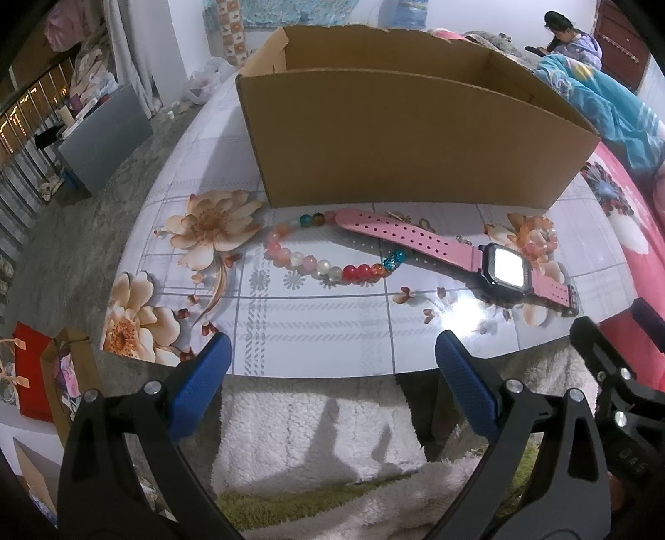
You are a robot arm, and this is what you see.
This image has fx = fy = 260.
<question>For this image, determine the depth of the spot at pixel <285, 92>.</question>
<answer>The camera is 11.4 cm from the spot at pixel <285, 92>.</answer>
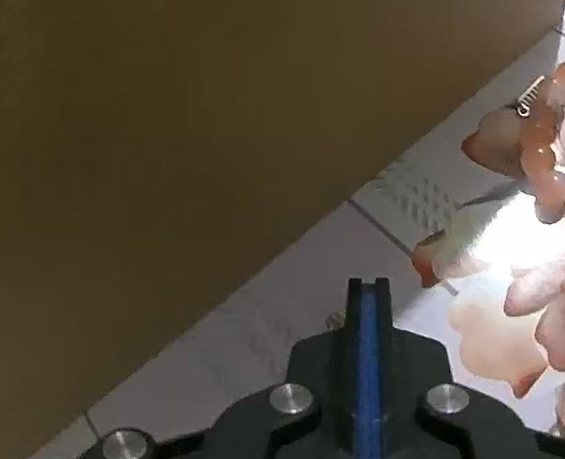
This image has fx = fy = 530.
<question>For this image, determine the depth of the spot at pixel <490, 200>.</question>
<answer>The camera is 13.5 cm from the spot at pixel <490, 200>.</answer>
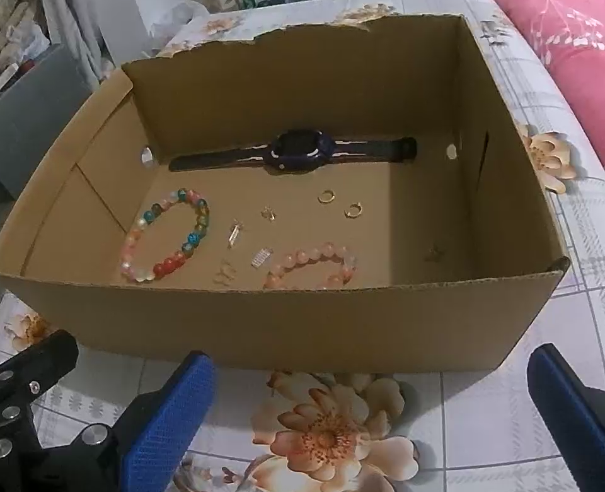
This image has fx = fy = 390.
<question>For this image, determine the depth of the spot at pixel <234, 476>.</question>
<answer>The camera is 19.3 cm from the spot at pixel <234, 476>.</answer>
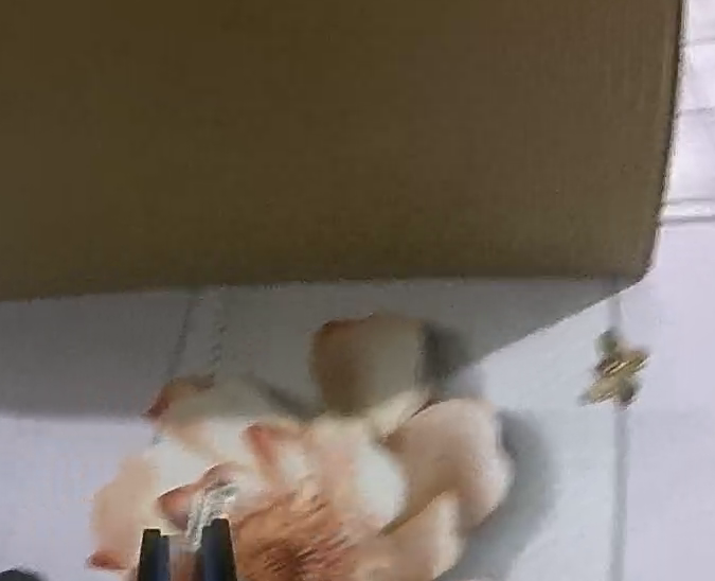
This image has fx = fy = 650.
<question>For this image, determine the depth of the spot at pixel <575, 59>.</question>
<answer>The camera is 8.7 cm from the spot at pixel <575, 59>.</answer>
